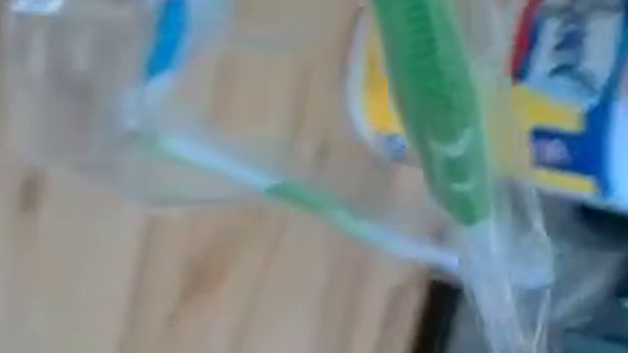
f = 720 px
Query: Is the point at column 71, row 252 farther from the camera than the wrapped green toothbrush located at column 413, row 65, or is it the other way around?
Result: point at column 71, row 252
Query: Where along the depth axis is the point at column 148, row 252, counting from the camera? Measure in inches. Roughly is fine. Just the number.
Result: 14
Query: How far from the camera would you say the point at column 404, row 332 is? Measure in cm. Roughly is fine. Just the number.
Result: 51
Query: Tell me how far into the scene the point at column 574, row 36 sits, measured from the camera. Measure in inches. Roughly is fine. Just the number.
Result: 13
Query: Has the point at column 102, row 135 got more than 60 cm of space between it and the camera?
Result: No.
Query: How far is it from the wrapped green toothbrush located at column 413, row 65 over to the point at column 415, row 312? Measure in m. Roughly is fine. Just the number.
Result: 0.44
